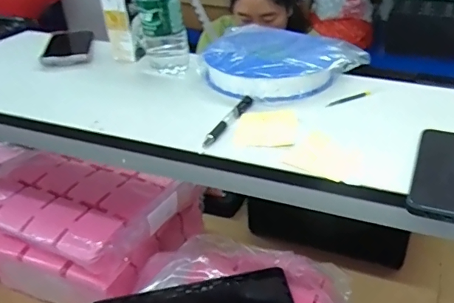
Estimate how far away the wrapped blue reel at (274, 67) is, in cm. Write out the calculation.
Edge pixels: (209, 44), (368, 64)
Physical size across the view ~ 25.6 cm
Size in the image = sqrt((368 - 209)**2 + (64 - 44)**2) = 160 px
Focal length ~ 450 px
Depth = focal length * physical size / size in the image = 450 * 25.6 / 160 = 72.0 cm
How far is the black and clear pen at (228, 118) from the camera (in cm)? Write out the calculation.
Edge pixels: (252, 97), (202, 147)
Physical size across the view ~ 9.3 cm
Size in the image = sqrt((252 - 202)**2 + (147 - 97)**2) = 71 px
Depth = focal length * physical size / size in the image = 450 * 9.3 / 71 = 58.9 cm
